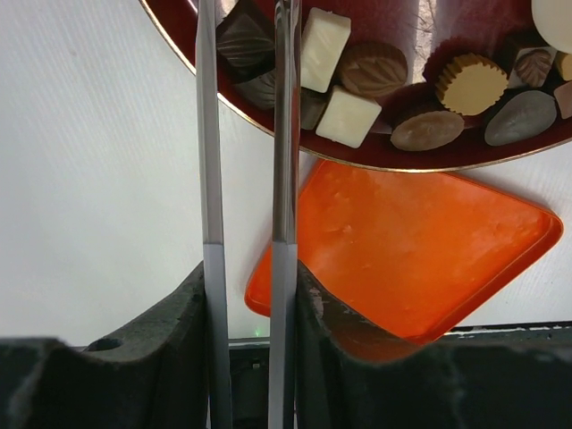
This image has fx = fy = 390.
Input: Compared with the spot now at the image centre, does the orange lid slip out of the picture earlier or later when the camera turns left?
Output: earlier
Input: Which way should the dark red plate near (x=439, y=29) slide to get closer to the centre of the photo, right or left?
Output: left
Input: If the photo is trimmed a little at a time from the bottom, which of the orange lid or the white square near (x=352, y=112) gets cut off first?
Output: the orange lid
